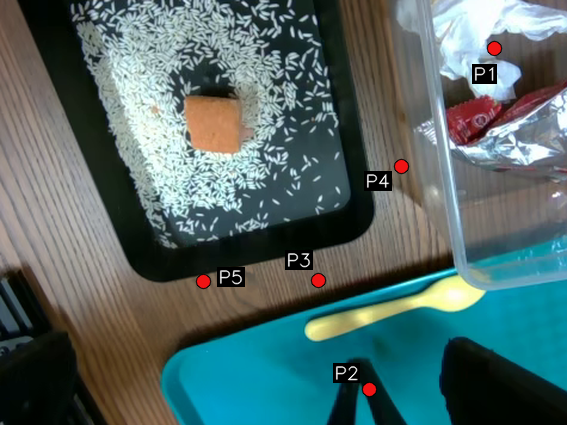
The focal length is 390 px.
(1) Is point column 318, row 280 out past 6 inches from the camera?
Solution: yes
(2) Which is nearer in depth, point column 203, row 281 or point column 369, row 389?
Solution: point column 369, row 389
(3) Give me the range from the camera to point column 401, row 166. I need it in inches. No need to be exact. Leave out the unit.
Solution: 12
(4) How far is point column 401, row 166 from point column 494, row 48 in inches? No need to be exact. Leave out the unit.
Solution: 4
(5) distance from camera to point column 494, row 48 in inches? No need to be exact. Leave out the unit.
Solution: 11
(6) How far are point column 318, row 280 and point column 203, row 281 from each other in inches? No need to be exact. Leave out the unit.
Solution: 4
